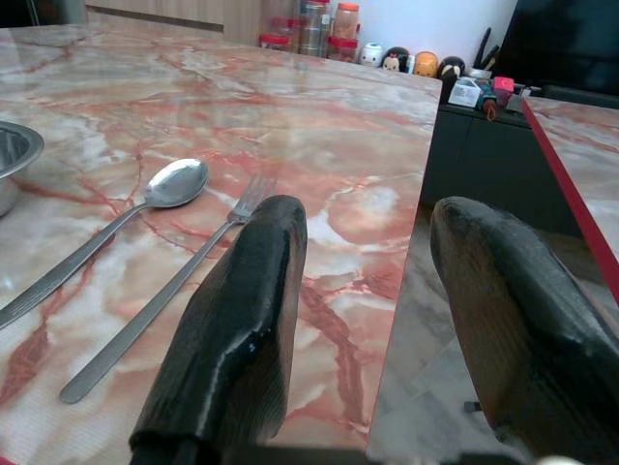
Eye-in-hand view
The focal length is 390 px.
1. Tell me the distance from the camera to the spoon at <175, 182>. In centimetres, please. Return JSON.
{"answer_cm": 28.4}
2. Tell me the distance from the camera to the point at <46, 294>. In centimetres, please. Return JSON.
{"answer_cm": 19.9}
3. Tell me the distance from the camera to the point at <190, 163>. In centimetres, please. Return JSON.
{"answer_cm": 29.6}
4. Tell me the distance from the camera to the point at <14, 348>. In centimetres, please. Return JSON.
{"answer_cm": 17.2}
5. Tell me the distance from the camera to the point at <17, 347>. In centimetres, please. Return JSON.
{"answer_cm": 17.3}
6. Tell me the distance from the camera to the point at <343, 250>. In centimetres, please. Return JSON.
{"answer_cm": 26.0}
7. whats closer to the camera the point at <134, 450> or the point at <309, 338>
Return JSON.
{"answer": "point at <134, 450>"}
